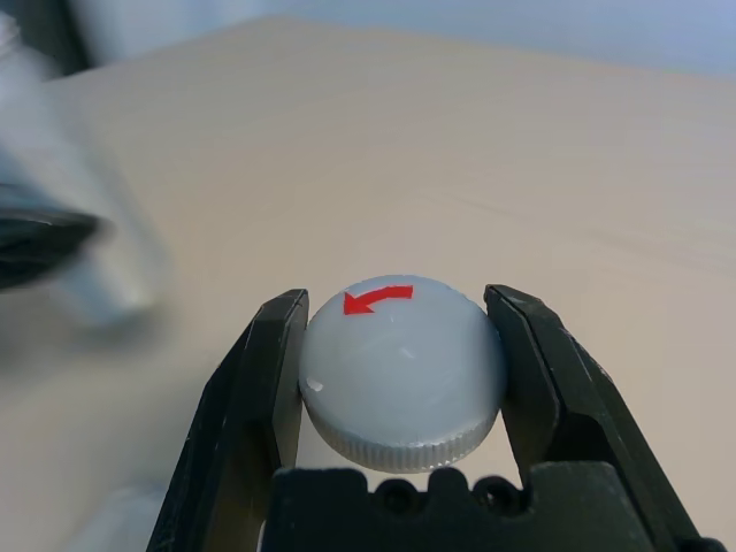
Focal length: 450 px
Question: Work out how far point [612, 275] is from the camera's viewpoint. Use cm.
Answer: 37.2 centimeters.

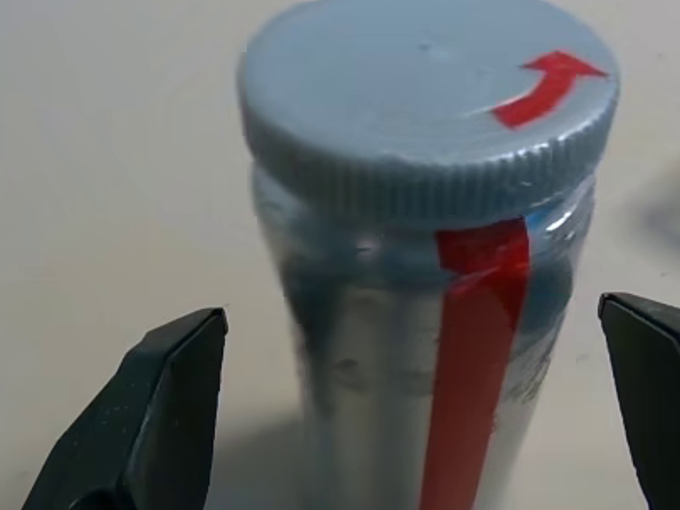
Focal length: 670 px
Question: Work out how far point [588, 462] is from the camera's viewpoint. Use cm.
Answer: 16.3 centimeters.

